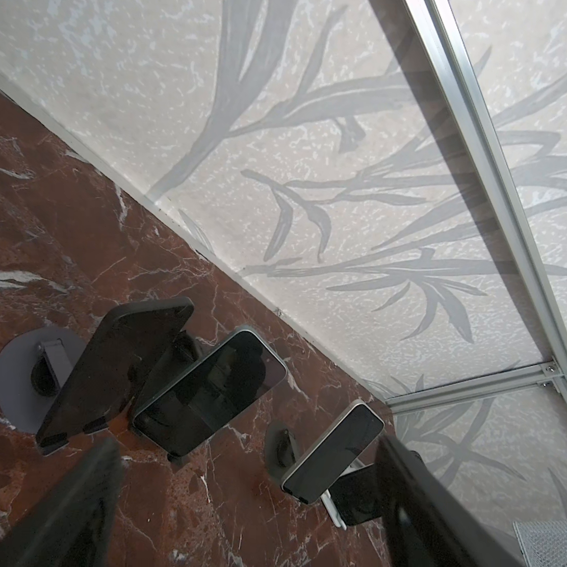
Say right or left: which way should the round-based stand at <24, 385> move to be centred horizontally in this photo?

right

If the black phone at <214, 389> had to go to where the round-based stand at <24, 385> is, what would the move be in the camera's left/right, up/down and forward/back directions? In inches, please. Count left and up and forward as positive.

6.2, 0.6, -1.4

